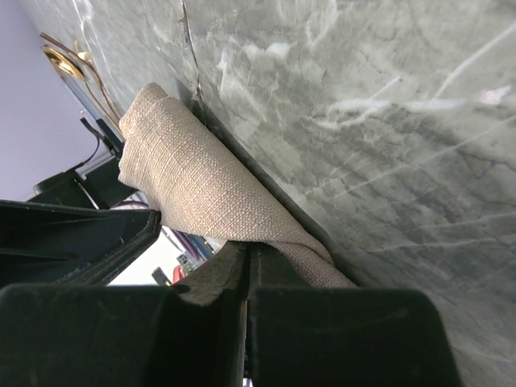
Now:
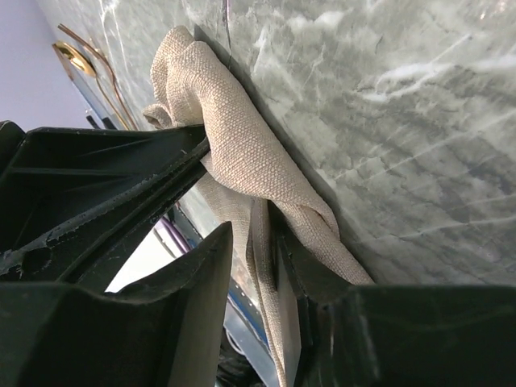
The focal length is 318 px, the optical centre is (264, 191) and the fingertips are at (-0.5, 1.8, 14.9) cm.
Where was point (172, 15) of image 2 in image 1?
[142, 31]
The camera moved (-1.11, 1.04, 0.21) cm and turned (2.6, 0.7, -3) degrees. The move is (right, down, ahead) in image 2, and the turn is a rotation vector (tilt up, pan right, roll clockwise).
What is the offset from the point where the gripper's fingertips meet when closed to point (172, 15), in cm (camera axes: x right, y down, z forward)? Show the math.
Same point in image 1: (142, 31)
Lens distortion: small
With the camera's turn undone = (142, 31) rotated by (-2.6, -0.7, 3) degrees = (148, 42)
Disparity in y = 42 − 15 = 27 px
Pixels from centre = 42 − 191 = -149 px
Depth = (focal length × move down − pixels from centre × move ahead) / disparity = (318 × 1.04 − (-149) × 0.21) / 27 = (330.72 − (-31.29)) / 27 = 362.01 / 27 = 13.4 cm
Right of the camera = (x − centre x) × depth / focal length = (172 − 264) × 13.4 / 318 = -3.9 cm
Down from the camera = (y − centre y) × depth / focal length = (15 − 191) × 13.4 / 318 = -7.4 cm
From the fingertips = (right, down, depth) − fingertips = (-3.9, -7.4, 13.4) − (-0.5, 1.8, 14.9) = (-3.4, -9.2, -1.5) cm
Would the fingertips close on that exact spot? no
